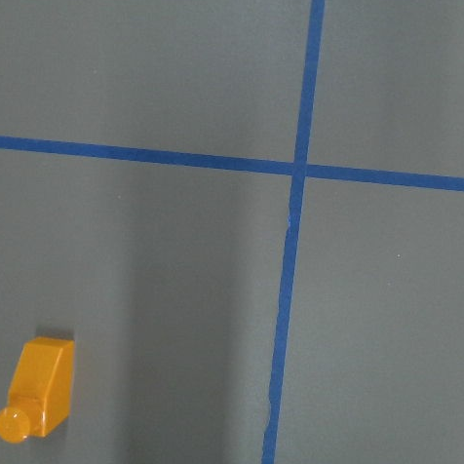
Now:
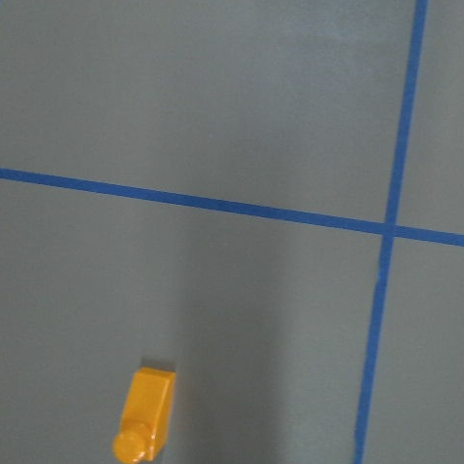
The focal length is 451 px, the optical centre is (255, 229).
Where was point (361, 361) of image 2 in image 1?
[274, 316]
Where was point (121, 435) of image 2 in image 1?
[5, 410]
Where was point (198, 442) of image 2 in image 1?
[104, 413]
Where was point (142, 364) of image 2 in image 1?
[37, 333]
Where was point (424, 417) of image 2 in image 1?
[344, 373]
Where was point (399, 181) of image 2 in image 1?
[308, 114]
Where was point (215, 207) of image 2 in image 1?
[106, 154]
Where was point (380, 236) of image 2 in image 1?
[290, 177]
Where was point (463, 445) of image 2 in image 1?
[387, 400]
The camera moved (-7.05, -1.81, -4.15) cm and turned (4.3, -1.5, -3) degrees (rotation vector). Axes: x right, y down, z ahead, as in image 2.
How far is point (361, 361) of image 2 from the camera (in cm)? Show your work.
Match in image 1: (274, 316)
Lens distortion: small
With the camera's turn undone = (274, 316) rotated by (-4.3, 1.5, 3) degrees = (281, 353)
Shift in x = 281 − 361 = -80 px
Pixels from centre = 281 − 255 = 26 px
Depth = (focal length × move right − pixels from centre × move ahead) ÷ shift = (451 × (-7.05) − 26 × (-4.15)) ÷ (-80) = (-3179.55 − (-107.9)) ÷ (-80) = -3071.65 ÷ (-80) = 38.4 cm
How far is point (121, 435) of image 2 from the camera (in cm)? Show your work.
Match in image 1: (5, 410)
Lens distortion: small
With the camera's turn undone = (5, 410) rotated by (-4.3, 1.5, 3) degrees = (2, 434)
Shift in x = 2 − 121 = -119 px
Pixels from centre = 2 − 255 = -253 px
Depth = (focal length × move right − pixels from centre × move ahead) ÷ shift = (451 × (-7.05) − (-253) × (-4.15)) ÷ (-119) = (-3179.55 − 1049.95) ÷ (-119) = -4229.5 ÷ (-119) = 35.5 cm
